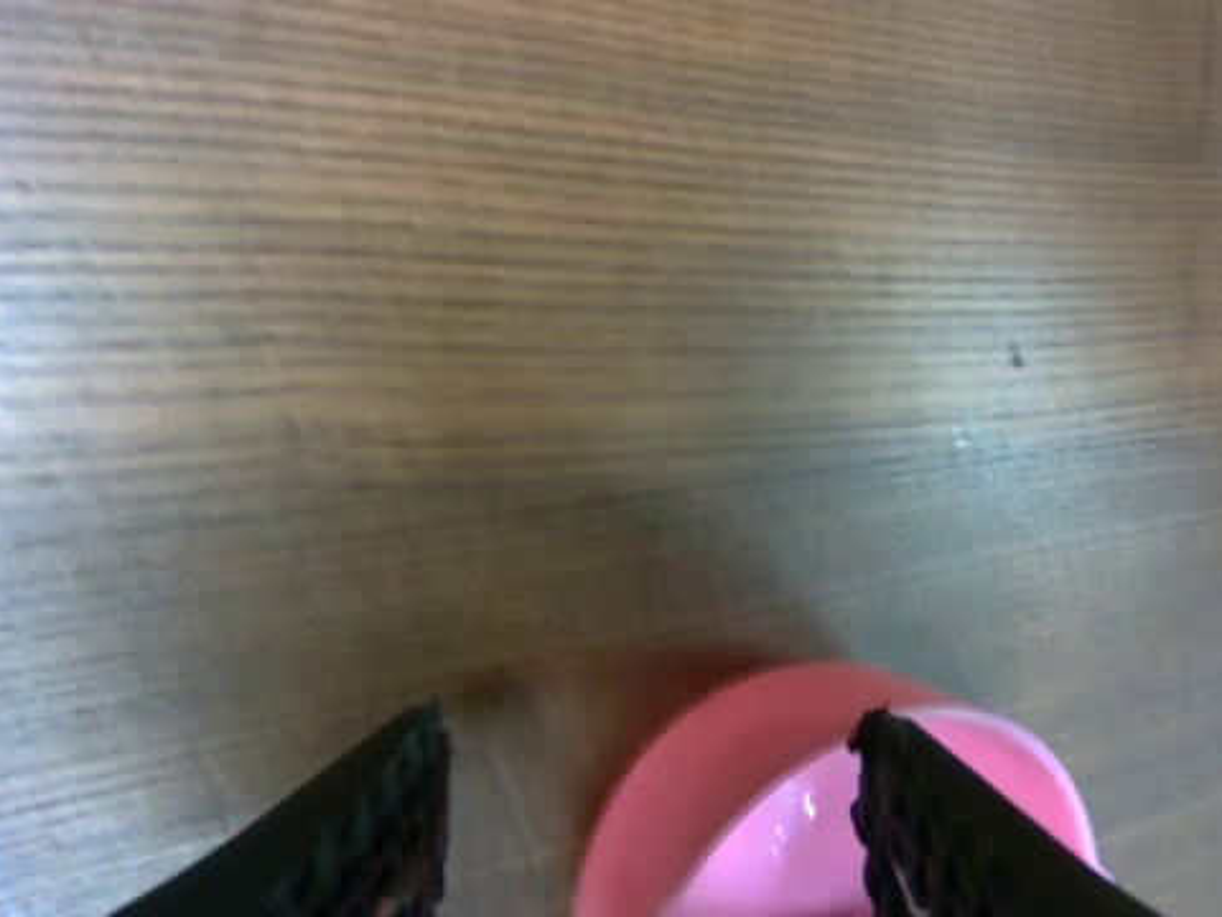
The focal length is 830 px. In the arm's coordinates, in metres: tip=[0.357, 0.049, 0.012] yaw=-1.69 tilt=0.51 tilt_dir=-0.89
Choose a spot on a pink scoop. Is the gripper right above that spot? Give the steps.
Pink scoop: at (703, 852)
Where the gripper would land: (594, 675)
Offset right in the image ≈ 0.007 m
Offset up in the image ≈ -0.015 m
Image right, in the arm's axes = (cos(yaw), sin(yaw)) = (cos(-1.69), sin(-1.69)) = (-0.119, -0.993)
Image up, in the arm's axes = (-sin(yaw), cos(yaw)) = (0.993, -0.119)
Move = offset right * image right + offset up * image up = 0.007 * (-0.119, -0.993) + (-0.015) * (0.993, -0.119) = (-0.016, -0.005) m
Goal = tip + move = (0.357, 0.049) + (-0.016, -0.005) = (0.341, 0.044) m
Length of the move = sqrt((-0.016)^2 + (-0.005)^2) = 0.017 m
Lined up (within 0.02 m)? 0.017 < 0.02, so yes
